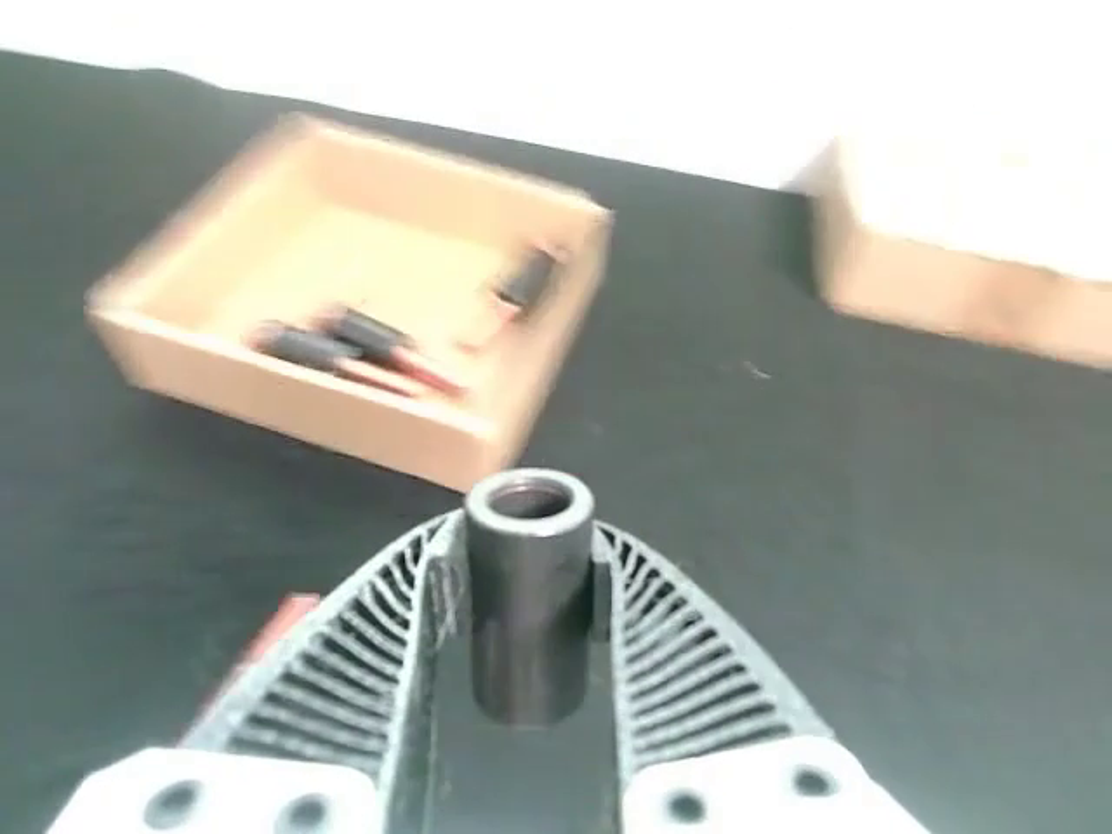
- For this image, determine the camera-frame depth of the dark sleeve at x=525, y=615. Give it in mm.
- Approximately 119 mm.
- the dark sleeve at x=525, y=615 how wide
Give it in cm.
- Approximately 1.9 cm.
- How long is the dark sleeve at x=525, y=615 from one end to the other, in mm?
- Approximately 41 mm.
